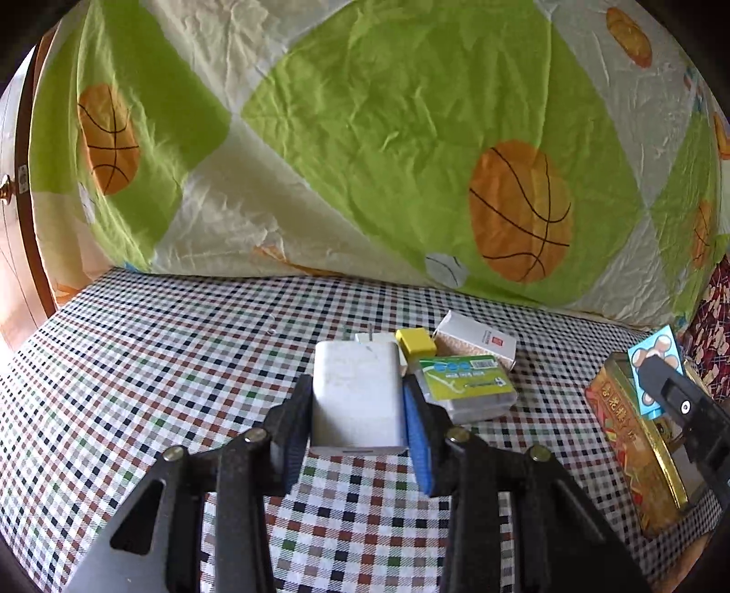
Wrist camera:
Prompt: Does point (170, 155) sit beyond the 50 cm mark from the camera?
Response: no

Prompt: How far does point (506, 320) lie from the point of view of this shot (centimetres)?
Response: I'd estimate 31.5 cm.

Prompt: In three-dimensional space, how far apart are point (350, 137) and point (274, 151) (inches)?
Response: It's about 3.2 in.

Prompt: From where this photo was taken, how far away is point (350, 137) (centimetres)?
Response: Somewhere near 22.5 cm.

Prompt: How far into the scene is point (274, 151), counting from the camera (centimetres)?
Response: Around 24.5 cm.

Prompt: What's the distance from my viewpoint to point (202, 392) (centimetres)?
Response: About 18.2 cm from the camera.

